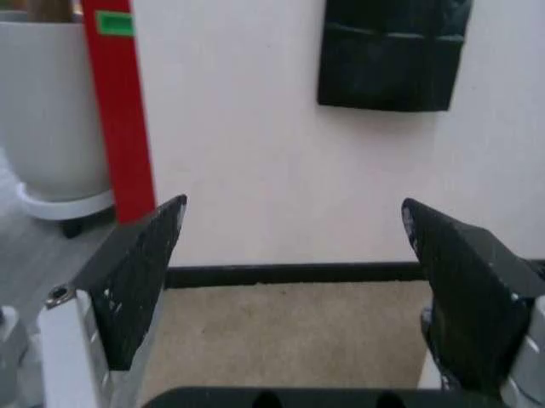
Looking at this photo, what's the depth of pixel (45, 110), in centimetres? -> 77.8cm.
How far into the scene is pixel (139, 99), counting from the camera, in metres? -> 0.758m.
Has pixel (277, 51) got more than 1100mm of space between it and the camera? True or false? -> False.
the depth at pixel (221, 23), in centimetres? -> 56.7cm.
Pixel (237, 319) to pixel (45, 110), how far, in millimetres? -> 704mm.
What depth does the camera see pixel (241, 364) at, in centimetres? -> 64.2cm.
